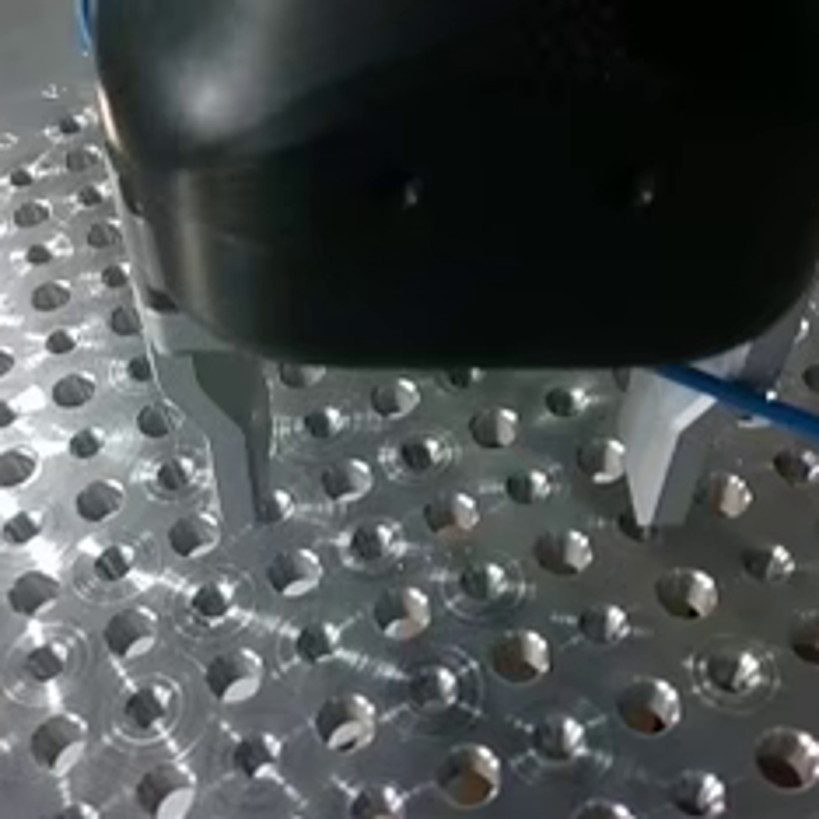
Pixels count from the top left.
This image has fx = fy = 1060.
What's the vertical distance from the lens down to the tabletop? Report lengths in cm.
15.5 cm

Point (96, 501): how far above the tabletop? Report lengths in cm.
0.0 cm

